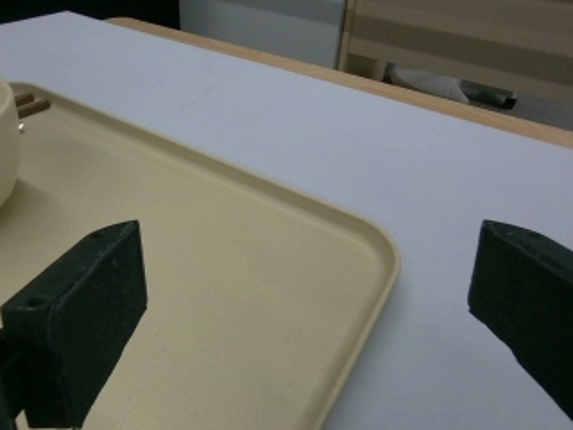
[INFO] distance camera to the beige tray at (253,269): 8.1 inches
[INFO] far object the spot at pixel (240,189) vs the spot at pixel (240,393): the spot at pixel (240,189)
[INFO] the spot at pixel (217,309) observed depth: 7.3 inches
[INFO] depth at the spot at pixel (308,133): 13.0 inches
